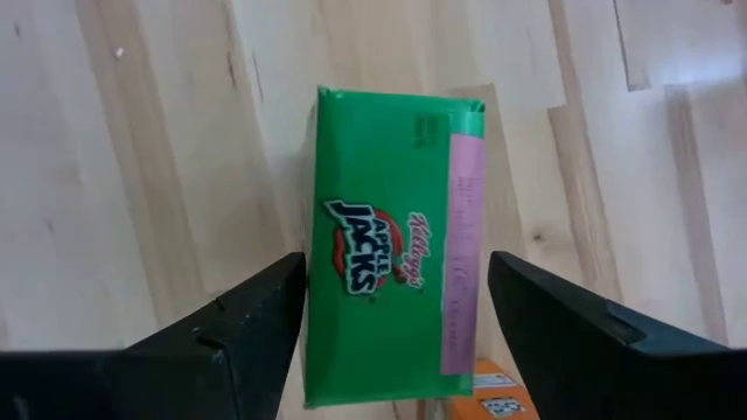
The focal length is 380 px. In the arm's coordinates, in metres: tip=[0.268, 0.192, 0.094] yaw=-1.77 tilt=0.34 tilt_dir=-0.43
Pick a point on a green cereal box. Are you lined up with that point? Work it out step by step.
Green cereal box: pixel (400, 144)
Spot straight below the gripper: (406, 274)
Error right in the picture ≈ -0.005 m
Error up in the picture ≈ 0.034 m
Picture right, in the arm's axes = (cos(yaw), sin(yaw)) = (cos(-1.77), sin(-1.77)) = (-0.198, -0.980)
Picture up, in the arm's axes = (-sin(yaw), cos(yaw)) = (0.980, -0.198)
Move = error right × picture right + error up × picture up = -0.005 × (-0.198, -0.980) + 0.034 × (0.980, -0.198) = (0.034, -0.002) m
Goal = tip + move = (0.268, 0.192) + (0.034, -0.002) = (0.302, 0.190) m
Length of the move = √(0.034² + (-0.002)²) = 0.034 m
Lined up (within 0.02 m)? 0.034 ≥ 0.02, so no
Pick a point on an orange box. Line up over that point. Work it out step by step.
Orange box: pixel (498, 401)
Spot straight below the gripper: (406, 274)
Error right in the picture ≈ 0.054 m
Error up in the picture ≈ -0.071 m
Picture right, in the arm's axes = (cos(yaw), sin(yaw)) = (cos(-1.77), sin(-1.77)) = (-0.198, -0.980)
Picture up, in the arm's axes = (-sin(yaw), cos(yaw)) = (0.980, -0.198)
Move = error right × picture right + error up × picture up = 0.054 × (-0.198, -0.980) + (-0.071) × (0.980, -0.198) = (-0.080, -0.039) m
Goal = tip + move = (0.268, 0.192) + (-0.080, -0.039) = (0.188, 0.153) m
Length of the move = √((-0.080)² + (-0.039)²) = 0.089 m
Lined up before moving (within 0.02 m)? 0.089 ≥ 0.02, so no
